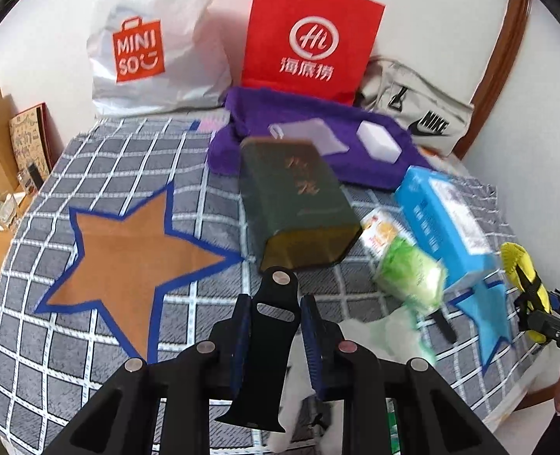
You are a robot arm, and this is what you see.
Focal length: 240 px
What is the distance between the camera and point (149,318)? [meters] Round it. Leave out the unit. 0.15
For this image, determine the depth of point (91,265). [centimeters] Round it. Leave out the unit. 16
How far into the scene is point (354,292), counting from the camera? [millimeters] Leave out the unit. 207
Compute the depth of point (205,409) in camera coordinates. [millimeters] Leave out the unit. 52
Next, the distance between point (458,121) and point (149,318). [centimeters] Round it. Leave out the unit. 72
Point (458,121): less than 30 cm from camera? no
